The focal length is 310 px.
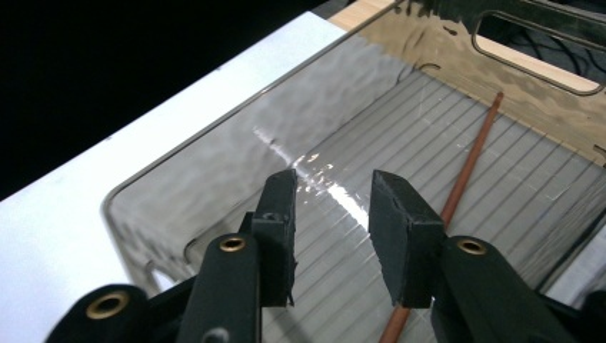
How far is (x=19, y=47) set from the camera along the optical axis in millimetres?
339

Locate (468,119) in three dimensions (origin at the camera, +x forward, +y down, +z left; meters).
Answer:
(0.232, -0.039, -0.124)

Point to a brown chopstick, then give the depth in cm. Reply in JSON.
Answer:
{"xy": [468, 172], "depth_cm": 20.5}

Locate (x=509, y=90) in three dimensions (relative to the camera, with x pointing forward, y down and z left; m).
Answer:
(0.229, -0.060, -0.154)

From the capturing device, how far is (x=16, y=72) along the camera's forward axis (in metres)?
0.34

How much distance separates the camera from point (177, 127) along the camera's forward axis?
284 mm

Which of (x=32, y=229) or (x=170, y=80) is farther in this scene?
(x=170, y=80)

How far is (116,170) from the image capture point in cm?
26.8

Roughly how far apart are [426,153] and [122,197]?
19.4 cm

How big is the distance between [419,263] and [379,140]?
17.2 cm

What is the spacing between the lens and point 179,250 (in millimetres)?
208

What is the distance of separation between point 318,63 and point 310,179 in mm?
81

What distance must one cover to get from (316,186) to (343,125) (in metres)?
0.06

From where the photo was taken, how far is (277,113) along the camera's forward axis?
197 millimetres

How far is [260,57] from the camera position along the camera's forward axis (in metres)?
0.32

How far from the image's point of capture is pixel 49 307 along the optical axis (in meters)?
0.21

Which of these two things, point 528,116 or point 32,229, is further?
point 32,229

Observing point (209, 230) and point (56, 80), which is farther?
point (56, 80)
